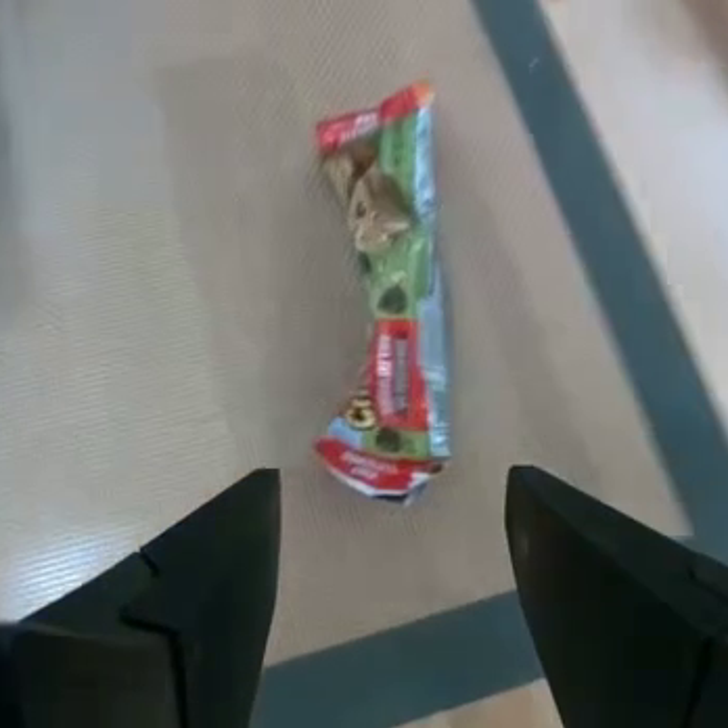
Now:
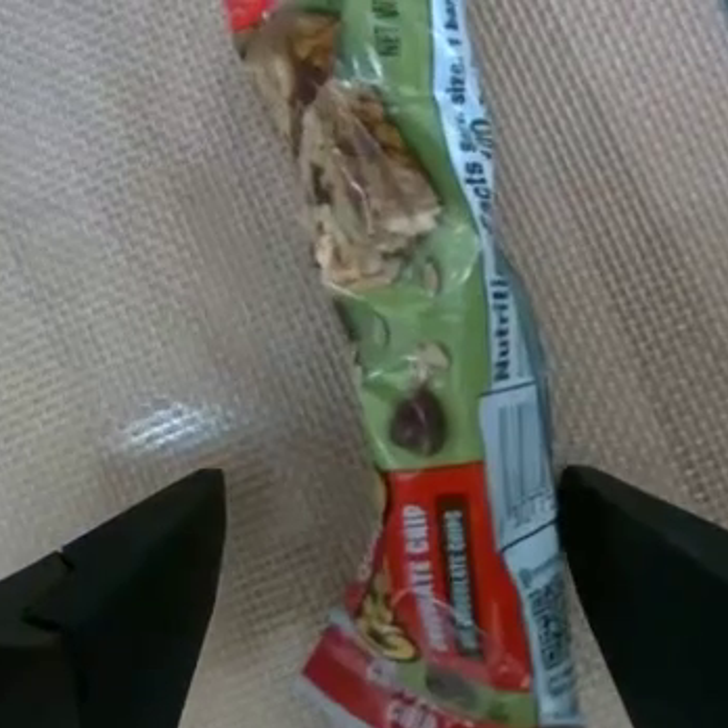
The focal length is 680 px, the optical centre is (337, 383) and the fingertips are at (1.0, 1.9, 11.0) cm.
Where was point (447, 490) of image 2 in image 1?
[401, 330]
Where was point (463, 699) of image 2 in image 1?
[393, 446]
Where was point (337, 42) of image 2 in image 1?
[376, 156]
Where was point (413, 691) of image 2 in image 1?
[368, 450]
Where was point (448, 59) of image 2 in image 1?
[420, 169]
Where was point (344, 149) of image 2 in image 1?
[372, 196]
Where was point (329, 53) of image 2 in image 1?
[371, 159]
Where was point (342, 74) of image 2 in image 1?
[376, 167]
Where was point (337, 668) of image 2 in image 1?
[333, 450]
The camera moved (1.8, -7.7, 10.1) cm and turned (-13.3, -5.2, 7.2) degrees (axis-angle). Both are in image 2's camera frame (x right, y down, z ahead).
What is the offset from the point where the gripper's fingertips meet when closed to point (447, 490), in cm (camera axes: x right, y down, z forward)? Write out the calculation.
In image 1: (401, 330)
Lens distortion: small
With the camera's turn undone = (401, 330) rotated by (13.3, 5.2, -7.2) degrees = (451, 151)
Parallax in y = 151 - 490 = -339 px
Pixels from centre = 151 - 383 = -232 px
Depth = (focal length * move down - pixels from centre * move ahead) / parallax = (680 * (-7.7) - (-232) * 10.1) / (-339) = (-5236 - (-2343.2)) / (-339) = -2892.8 / (-339) = 8.5 cm
Right of the camera = (x - centre x) * depth / focal length = (447 - 337) * 8.5 / 680 = 1.4 cm
Down from the camera = (y - centre y) * depth / focal length = (490 - 383) * 8.5 / 680 = 1.3 cm
Offset = (right, down, depth) - fingertips = (1.4, 1.3, 8.5) - (1.0, 1.9, 11.0) = (0.4, -0.6, -2.5) cm
Between the fingers? maybe
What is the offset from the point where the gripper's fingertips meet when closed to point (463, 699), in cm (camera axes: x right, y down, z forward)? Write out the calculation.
In image 1: (393, 446)
Lens distortion: small
With the camera's turn undone = (393, 446) rotated by (13.3, 5.2, -7.2) degrees = (454, 276)
Parallax in y = 276 - 699 = -423 px
Pixels from centre = 276 - 383 = -107 px
Depth = (focal length * move down - pixels from centre * move ahead) / parallax = (680 * (-7.7) - (-107) * 10.1) / (-423) = (-5236 - (-1080.7)) / (-423) = -4155.3 / (-423) = 9.8 cm
Right of the camera = (x - centre x) * depth / focal length = (463 - 337) * 9.8 / 680 = 1.8 cm
Down from the camera = (y - centre y) * depth / focal length = (699 - 383) * 9.8 / 680 = 4.6 cm
Offset = (right, down, depth) - fingertips = (1.8, 4.6, 9.8) - (1.0, 1.9, 11.0) = (0.8, 2.7, -1.2) cm
Between the fingers? no
